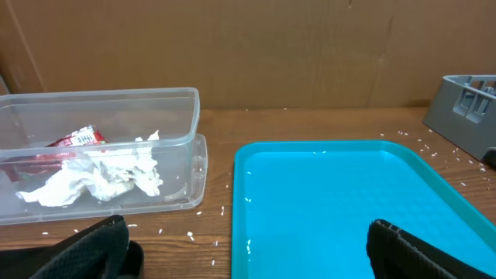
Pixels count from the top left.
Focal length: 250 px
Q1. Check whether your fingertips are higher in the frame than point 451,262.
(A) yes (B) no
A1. (A) yes

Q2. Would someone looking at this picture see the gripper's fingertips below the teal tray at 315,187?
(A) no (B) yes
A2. (B) yes

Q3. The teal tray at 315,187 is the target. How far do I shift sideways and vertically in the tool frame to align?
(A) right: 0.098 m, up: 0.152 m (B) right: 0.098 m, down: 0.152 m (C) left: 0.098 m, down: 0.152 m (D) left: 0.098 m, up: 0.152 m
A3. (B) right: 0.098 m, down: 0.152 m

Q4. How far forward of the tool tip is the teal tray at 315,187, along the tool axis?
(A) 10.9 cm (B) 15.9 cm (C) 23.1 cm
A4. (C) 23.1 cm

